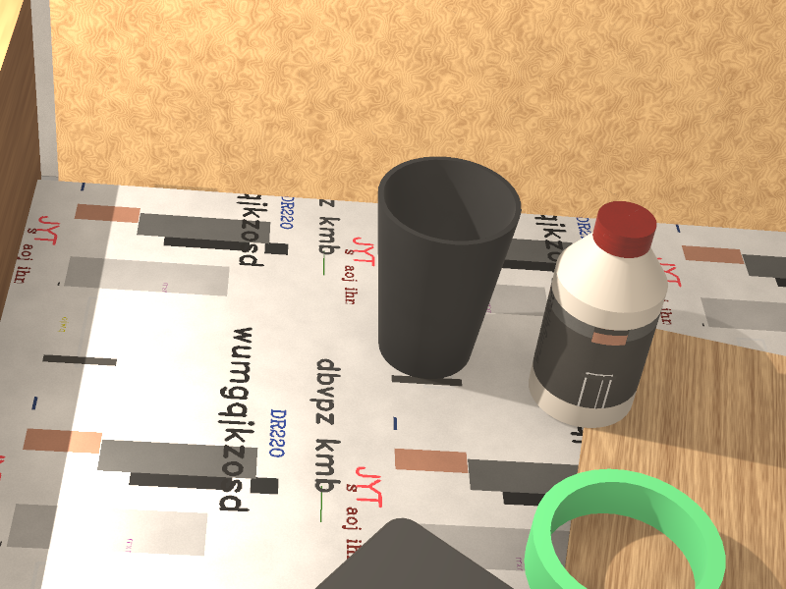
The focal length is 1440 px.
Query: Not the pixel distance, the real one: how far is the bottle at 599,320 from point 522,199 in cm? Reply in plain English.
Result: 43.0 cm or so.
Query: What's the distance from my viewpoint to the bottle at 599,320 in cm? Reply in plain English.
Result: Looks like 73.0 cm.
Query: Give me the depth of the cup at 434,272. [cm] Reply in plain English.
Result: Approximately 73.5 cm.
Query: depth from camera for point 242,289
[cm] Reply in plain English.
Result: Roughly 83.6 cm.
